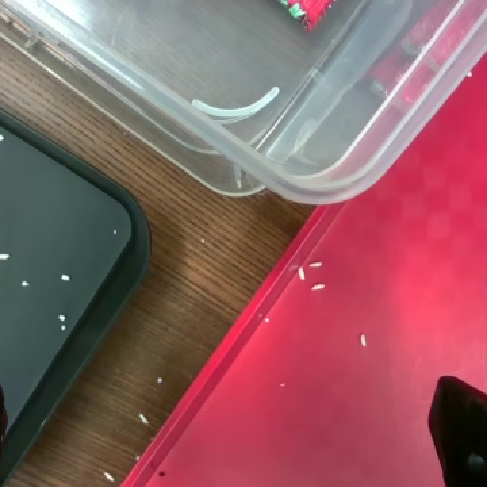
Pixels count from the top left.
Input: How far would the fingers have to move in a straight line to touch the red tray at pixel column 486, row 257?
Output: The gap is 188 millimetres.
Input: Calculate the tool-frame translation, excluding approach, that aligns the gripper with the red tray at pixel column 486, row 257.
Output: It's 135 millimetres right and 31 millimetres down in the gripper's frame.
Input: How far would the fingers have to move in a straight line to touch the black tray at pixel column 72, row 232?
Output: The gap is 127 millimetres.
